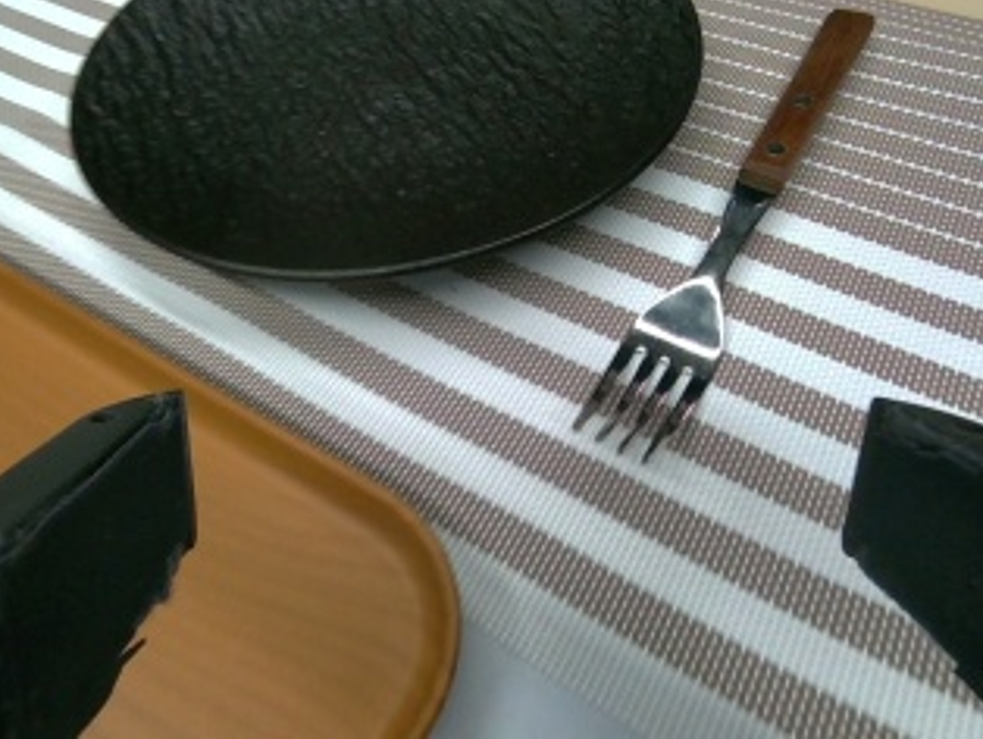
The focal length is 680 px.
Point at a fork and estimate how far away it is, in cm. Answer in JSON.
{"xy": [668, 346], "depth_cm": 18.1}
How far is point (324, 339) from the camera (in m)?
0.19
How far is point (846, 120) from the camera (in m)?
0.22
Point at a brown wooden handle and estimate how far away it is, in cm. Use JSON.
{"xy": [849, 26], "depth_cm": 23.2}
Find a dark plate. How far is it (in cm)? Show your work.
Position in the image: (333, 133)
Edge pixels: (73, 133), (674, 133)
Size in pixels = 674 - 73 = 601 px
Physical size ≈ 18.7 cm
Distance from the camera = focal length · physical size / size in pixels = 680 · 18.7 / 601 = 21.2 cm
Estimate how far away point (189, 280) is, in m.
0.21
